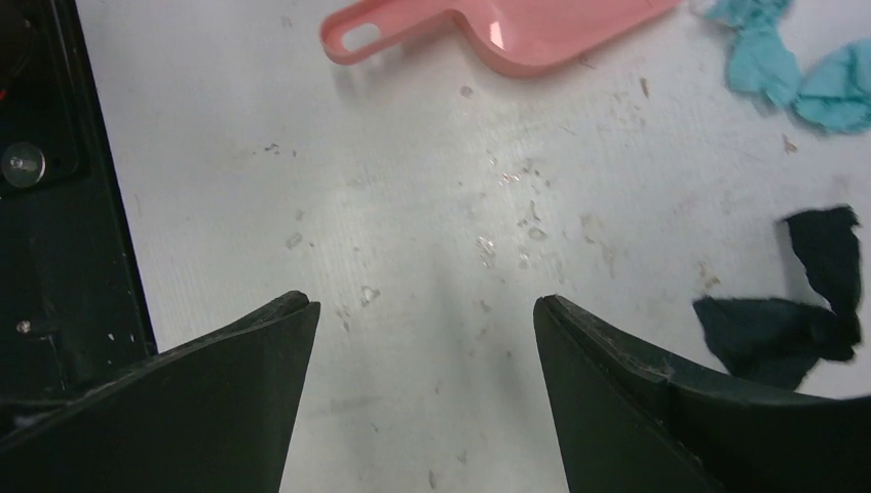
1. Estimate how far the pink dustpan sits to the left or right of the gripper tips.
Right 0.063 m.
